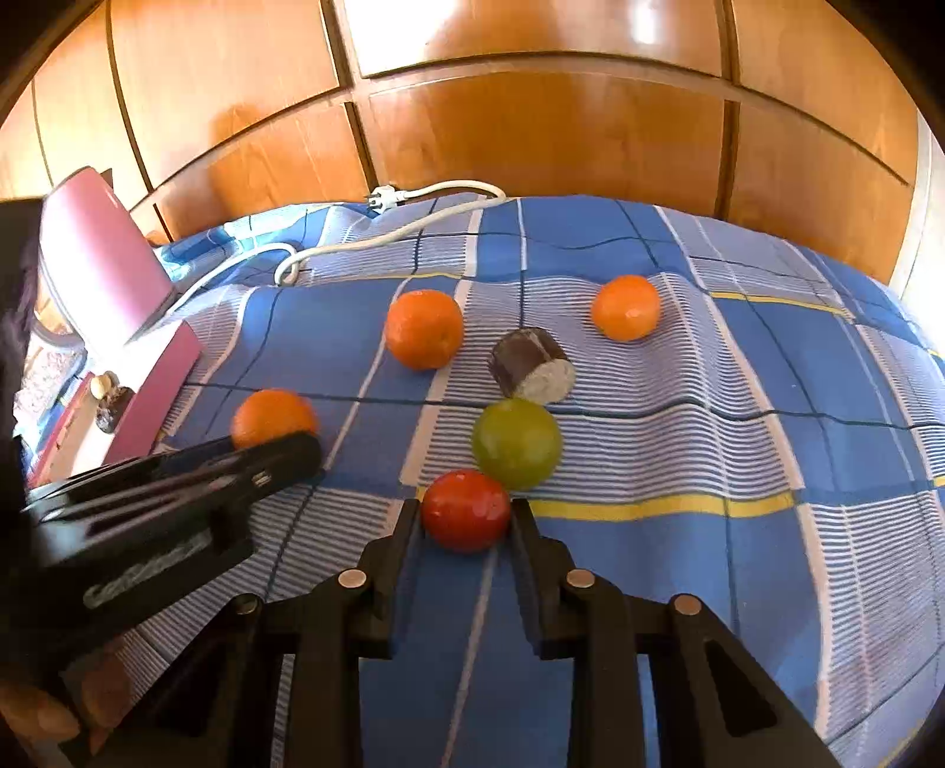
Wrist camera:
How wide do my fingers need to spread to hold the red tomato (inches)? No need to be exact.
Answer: 1 inch
